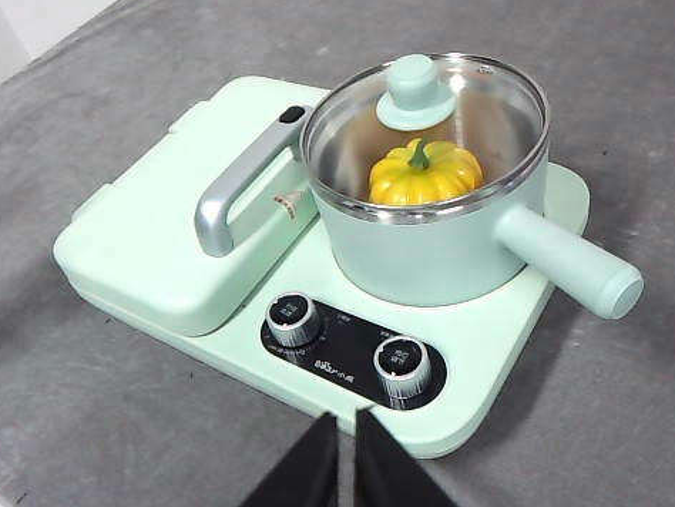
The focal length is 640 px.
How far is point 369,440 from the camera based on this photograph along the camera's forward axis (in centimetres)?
10.6

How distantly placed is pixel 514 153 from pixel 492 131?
2.6cm

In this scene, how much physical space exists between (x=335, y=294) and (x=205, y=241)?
3.82 inches

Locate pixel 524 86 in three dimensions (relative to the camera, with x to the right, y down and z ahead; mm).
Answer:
(120, -107, 416)

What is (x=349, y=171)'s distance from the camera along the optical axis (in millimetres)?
450

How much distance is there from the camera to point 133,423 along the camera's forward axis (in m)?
0.479

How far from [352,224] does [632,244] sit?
236mm

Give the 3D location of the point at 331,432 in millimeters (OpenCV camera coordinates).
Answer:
(-1, 32, 112)

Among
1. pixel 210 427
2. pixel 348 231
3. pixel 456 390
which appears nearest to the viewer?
pixel 456 390

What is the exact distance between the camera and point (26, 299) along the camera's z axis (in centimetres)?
59.9

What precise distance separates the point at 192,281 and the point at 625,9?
56.4 centimetres

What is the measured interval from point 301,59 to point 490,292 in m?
0.474

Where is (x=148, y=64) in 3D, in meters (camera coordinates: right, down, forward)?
(-0.248, -0.248, 0.863)

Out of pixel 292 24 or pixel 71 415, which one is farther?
pixel 292 24

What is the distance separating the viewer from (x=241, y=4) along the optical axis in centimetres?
92.6

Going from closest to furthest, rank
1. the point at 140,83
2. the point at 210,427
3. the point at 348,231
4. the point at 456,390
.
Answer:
1. the point at 456,390
2. the point at 348,231
3. the point at 210,427
4. the point at 140,83

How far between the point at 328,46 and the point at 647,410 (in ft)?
1.858

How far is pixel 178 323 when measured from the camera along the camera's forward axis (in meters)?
0.442

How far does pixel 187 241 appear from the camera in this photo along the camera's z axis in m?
0.467

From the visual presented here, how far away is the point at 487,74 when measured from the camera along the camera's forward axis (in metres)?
0.434

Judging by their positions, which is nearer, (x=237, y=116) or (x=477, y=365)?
(x=477, y=365)

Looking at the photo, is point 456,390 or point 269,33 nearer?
point 456,390

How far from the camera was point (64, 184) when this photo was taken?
0.714 meters
